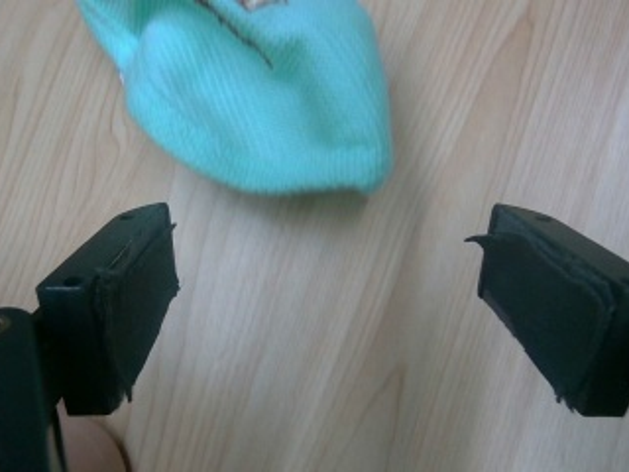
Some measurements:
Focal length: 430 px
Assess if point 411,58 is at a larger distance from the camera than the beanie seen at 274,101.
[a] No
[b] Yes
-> [b]
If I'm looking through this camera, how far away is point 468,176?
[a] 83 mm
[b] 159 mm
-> [b]
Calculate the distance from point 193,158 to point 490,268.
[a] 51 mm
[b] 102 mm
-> [b]
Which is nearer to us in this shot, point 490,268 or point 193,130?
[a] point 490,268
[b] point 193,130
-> [a]
